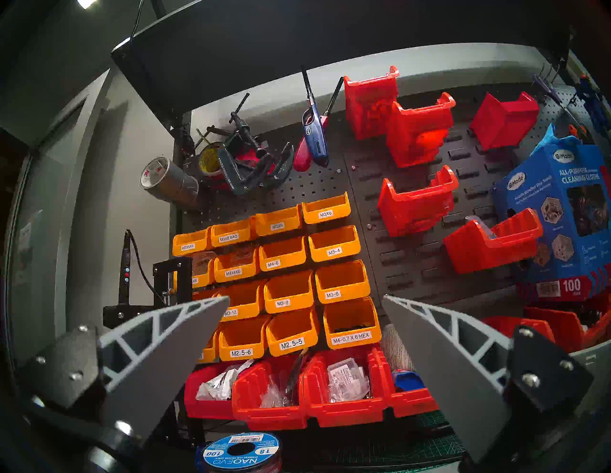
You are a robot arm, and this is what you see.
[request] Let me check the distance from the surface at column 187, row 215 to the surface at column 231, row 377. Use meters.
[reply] I get 0.439 m.
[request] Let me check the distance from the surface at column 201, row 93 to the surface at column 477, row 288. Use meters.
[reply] I get 0.871 m.
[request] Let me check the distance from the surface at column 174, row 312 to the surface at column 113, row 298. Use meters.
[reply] I get 0.952 m.
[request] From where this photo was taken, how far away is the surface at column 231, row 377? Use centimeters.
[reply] It's 35.0 cm away.
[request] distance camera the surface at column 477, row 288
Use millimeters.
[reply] 424 mm.
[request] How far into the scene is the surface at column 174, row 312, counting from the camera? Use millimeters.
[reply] Looks like 81 mm.
